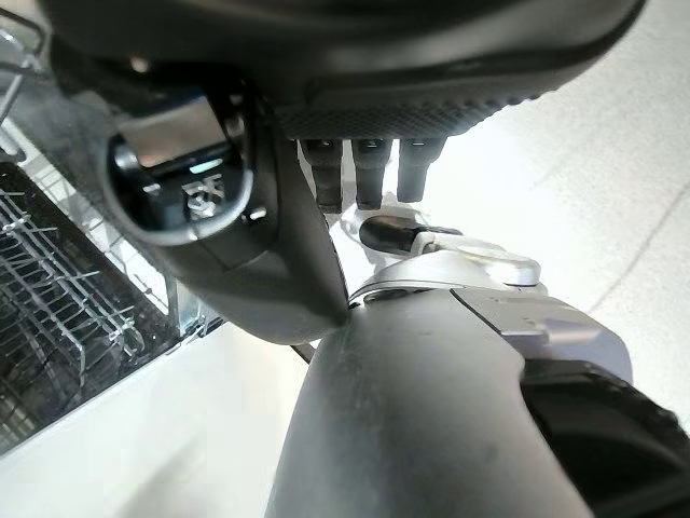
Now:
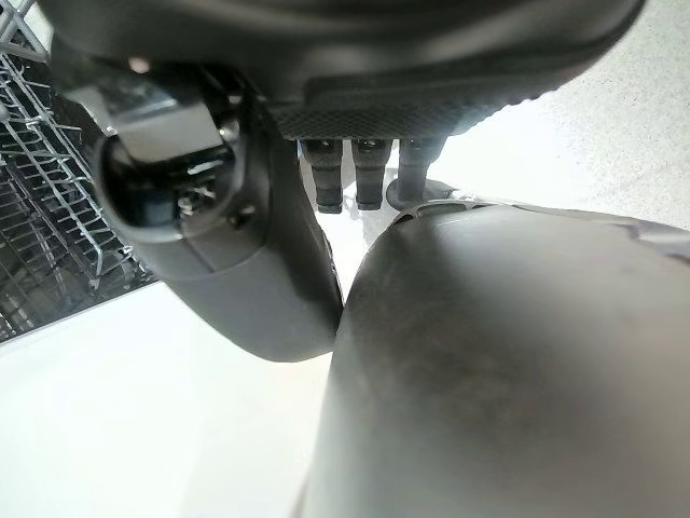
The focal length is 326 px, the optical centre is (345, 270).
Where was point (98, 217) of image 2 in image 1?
[81, 310]
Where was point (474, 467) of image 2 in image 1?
out of view
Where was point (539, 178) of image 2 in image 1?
[495, 196]
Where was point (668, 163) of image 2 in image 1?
[611, 163]
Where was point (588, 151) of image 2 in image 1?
[534, 165]
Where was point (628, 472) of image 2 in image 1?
out of view
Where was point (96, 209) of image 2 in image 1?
[79, 301]
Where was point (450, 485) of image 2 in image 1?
out of view
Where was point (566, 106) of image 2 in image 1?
[505, 128]
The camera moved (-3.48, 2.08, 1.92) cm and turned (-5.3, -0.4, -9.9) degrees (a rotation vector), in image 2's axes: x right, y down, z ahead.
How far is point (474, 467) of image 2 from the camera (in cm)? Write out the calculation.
Match in image 1: out of view, so can't triangulate
Depth ≈ 4.8 cm
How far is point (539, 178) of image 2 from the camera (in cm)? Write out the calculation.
Match in image 1: (495, 196)
Lens distortion: small
Without the rotation = (495, 196) rotated by (5.3, 0.4, 9.9) degrees = (515, 192)
Shift in x = 515 − 539 = -24 px
Pixels from centre = 515 − 345 = 170 px
Depth = (focal length × move right − pixels from centre × move ahead) ÷ shift = (326 × (-3.48) − 170 × 1.92) ÷ (-24) = (-1134.48 − 326.4) ÷ (-24) = -1460.88 ÷ (-24) = 60.9 cm
